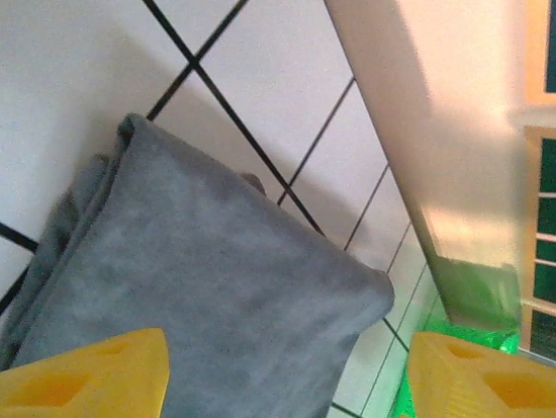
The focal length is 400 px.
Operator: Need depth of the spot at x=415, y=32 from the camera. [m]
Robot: 0.248 meters.
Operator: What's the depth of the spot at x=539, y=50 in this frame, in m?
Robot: 0.222 meters.
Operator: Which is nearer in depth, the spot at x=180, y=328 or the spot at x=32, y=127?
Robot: The spot at x=32, y=127.
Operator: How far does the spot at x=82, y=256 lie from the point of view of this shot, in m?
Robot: 0.144 meters.
